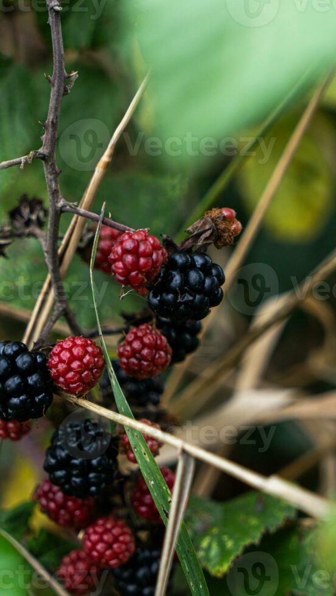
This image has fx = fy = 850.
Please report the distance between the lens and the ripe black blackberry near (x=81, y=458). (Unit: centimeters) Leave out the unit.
21.8
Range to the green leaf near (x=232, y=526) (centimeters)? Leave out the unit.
26.8
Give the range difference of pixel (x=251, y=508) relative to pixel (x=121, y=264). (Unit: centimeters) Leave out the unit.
7.4
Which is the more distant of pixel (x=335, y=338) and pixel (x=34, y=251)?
pixel (x=335, y=338)
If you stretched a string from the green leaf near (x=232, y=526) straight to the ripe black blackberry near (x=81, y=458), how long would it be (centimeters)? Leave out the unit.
7.3
